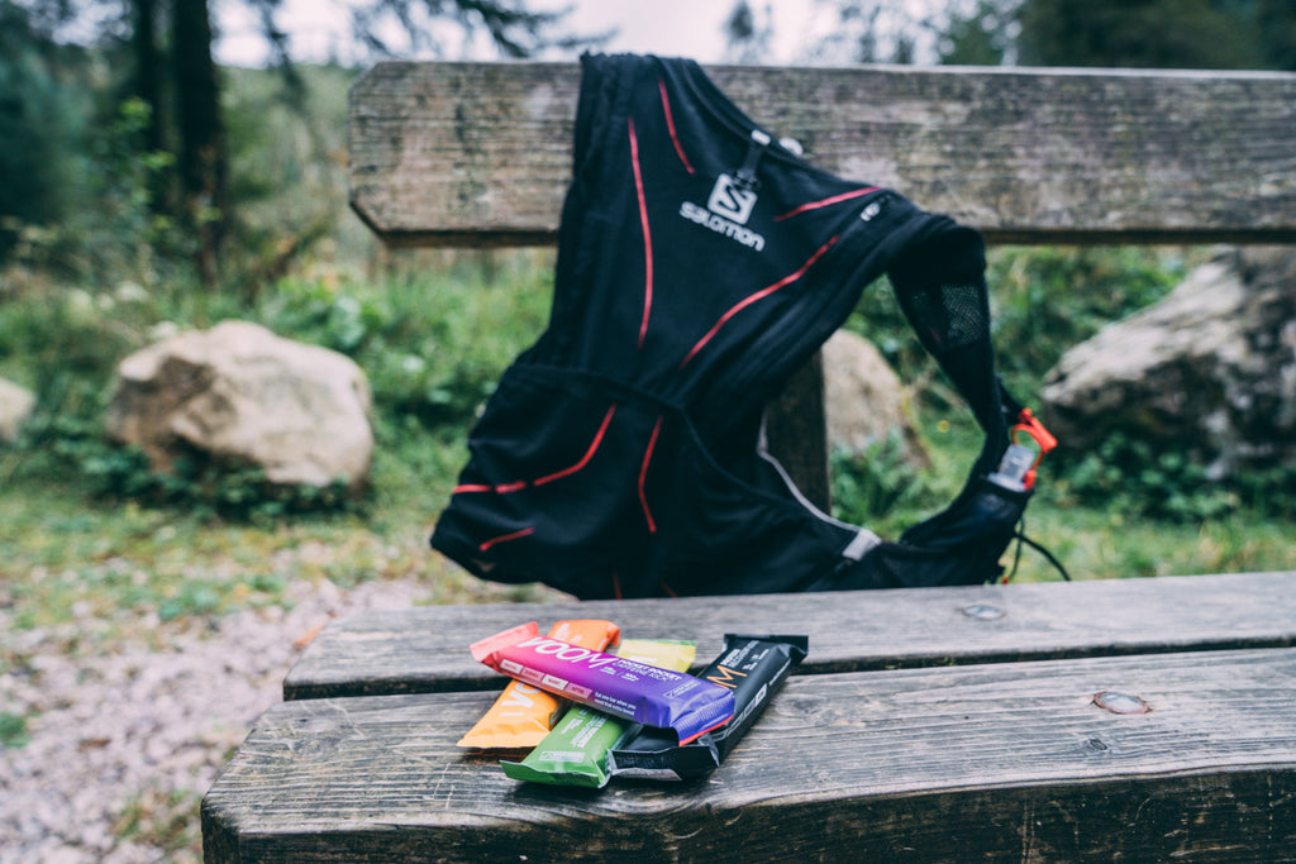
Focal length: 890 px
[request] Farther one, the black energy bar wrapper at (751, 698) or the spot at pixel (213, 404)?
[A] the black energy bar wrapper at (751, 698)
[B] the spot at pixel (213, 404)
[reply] B
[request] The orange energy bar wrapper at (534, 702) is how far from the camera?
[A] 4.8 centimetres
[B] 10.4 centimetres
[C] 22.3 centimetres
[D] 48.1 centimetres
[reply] D
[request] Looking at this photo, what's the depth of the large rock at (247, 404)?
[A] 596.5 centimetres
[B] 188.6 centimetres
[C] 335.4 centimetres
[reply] B
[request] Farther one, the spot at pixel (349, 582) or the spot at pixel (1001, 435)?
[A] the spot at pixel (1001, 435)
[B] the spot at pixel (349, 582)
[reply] B
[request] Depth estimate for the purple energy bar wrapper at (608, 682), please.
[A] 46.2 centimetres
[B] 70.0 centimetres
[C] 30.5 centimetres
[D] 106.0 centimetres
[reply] A
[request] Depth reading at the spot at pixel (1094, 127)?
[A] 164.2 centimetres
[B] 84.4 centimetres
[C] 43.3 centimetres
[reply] B
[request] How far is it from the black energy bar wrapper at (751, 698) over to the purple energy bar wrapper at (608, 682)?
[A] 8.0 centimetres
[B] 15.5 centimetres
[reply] A
